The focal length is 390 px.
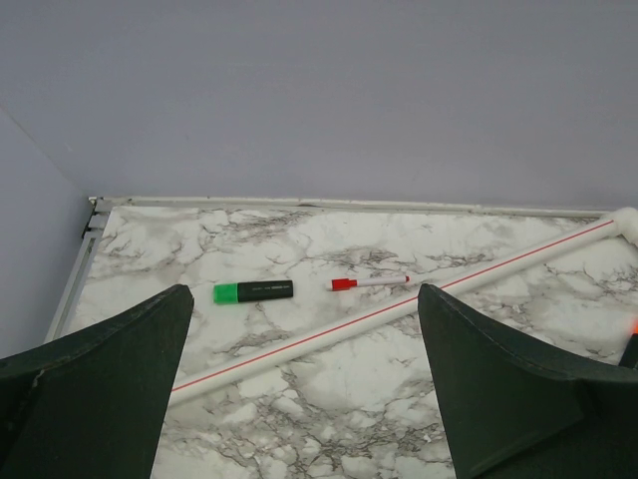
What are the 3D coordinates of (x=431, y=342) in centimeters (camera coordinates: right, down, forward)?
(3.7, 3.3, 13.3)

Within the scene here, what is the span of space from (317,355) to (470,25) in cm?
39.2

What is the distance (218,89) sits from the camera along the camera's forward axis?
17.36 inches

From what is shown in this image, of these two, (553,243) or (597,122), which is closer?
(597,122)

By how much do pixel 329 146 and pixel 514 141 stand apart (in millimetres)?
233

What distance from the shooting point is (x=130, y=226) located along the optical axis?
58.5 cm

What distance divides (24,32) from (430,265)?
1.749ft

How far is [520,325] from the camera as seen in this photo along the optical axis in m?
0.499

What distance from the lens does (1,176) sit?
1.541ft

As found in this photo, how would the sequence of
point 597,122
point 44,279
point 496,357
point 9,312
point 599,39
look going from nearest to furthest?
point 496,357, point 599,39, point 597,122, point 9,312, point 44,279

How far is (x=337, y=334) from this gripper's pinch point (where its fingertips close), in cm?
35.6

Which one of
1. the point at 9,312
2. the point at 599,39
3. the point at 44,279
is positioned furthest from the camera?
the point at 44,279

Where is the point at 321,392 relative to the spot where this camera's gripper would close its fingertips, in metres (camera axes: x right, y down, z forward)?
(0.006, 0.157, 0.315)

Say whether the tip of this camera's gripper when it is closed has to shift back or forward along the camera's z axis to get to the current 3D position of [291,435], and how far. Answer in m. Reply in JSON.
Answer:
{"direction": "forward", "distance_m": 0.294}

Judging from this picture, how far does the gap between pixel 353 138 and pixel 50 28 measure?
1.111ft

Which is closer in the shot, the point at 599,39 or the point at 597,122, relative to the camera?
the point at 599,39

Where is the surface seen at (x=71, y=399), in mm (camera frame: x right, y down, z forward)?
(-51, 31, 78)

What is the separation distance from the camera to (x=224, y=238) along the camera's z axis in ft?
1.873

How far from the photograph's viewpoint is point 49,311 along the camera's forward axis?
55.5 cm

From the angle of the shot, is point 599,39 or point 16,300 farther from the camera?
point 16,300

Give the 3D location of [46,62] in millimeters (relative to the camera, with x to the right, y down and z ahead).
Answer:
(-299, -197, 418)

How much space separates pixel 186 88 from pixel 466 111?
1.053 ft

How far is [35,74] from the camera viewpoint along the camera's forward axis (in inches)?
17.02

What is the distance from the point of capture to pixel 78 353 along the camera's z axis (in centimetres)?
8.4

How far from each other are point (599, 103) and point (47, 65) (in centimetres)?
61.0

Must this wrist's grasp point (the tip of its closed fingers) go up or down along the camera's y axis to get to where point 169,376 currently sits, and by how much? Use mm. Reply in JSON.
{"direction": "down", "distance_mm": 25}

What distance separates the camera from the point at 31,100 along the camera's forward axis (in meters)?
0.463
